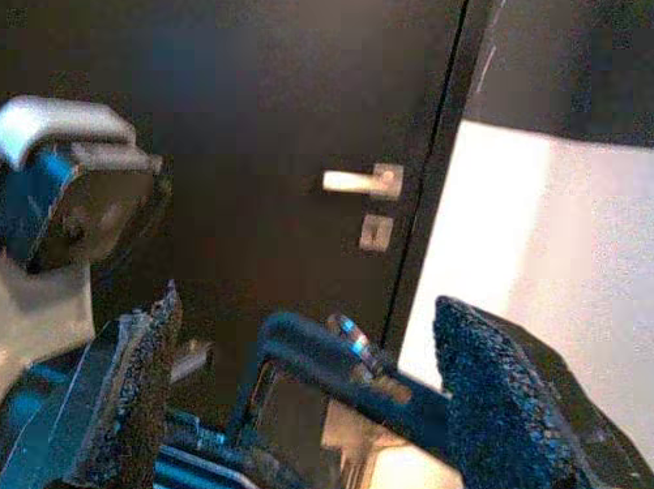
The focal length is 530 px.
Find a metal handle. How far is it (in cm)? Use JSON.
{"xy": [383, 185], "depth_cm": 86.7}
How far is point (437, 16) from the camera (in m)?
0.81
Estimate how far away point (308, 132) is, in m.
0.85
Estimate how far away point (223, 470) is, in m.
0.12
